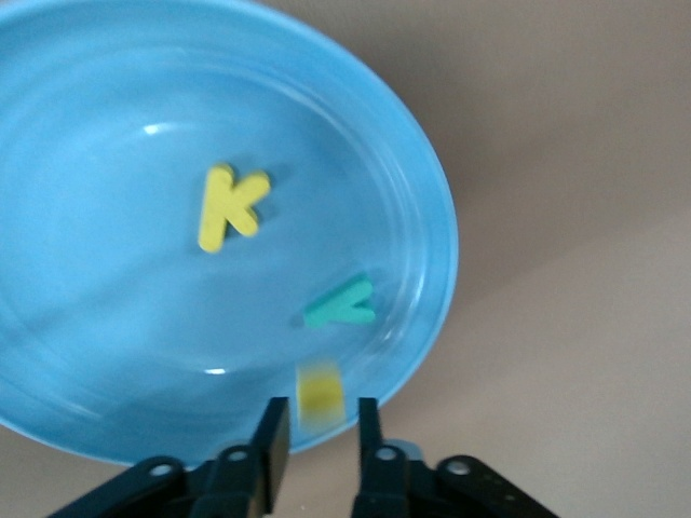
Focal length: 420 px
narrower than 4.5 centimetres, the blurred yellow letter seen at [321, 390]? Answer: yep
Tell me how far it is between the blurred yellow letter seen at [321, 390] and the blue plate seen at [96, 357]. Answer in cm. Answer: The direct distance between the blurred yellow letter seen at [321, 390] and the blue plate seen at [96, 357] works out to 9.9 centimetres.
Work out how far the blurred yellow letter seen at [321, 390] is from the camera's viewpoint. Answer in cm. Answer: The blurred yellow letter seen at [321, 390] sits 19.7 centimetres from the camera.
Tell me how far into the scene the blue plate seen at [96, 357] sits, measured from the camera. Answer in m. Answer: The blue plate seen at [96, 357] appears at a camera distance of 0.179 metres.
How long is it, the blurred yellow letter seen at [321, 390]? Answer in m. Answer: Measured along its longest side, the blurred yellow letter seen at [321, 390] is about 0.032 metres.
